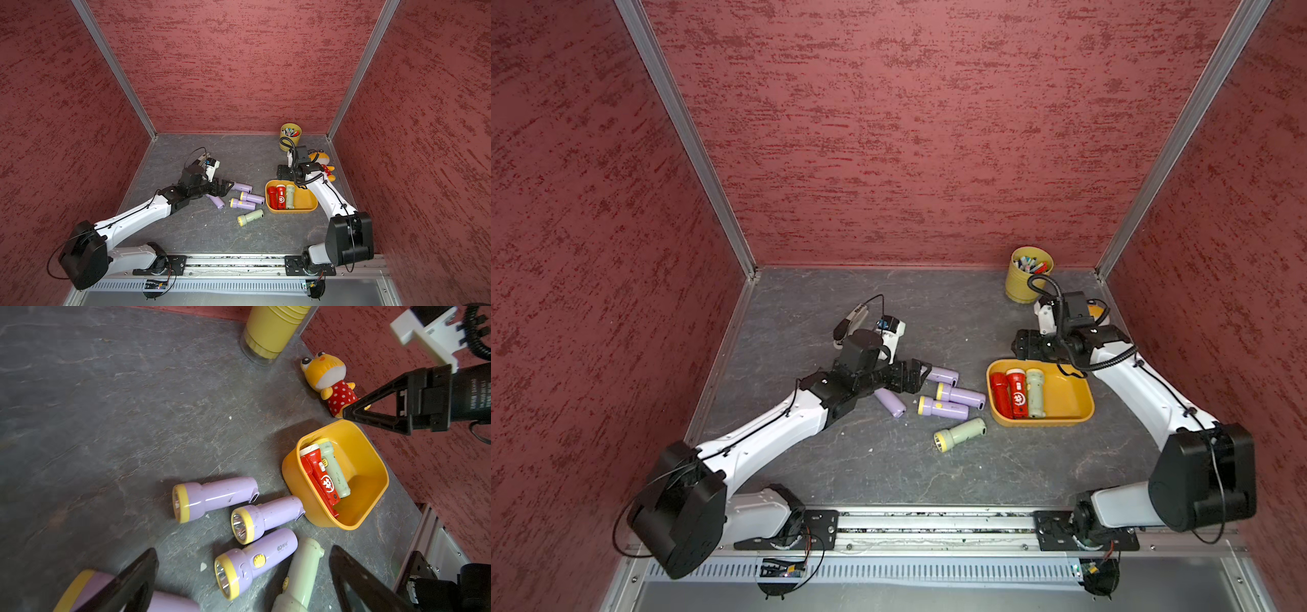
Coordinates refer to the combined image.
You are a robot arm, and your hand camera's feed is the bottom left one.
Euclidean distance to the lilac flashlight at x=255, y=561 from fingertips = 0.14 meters
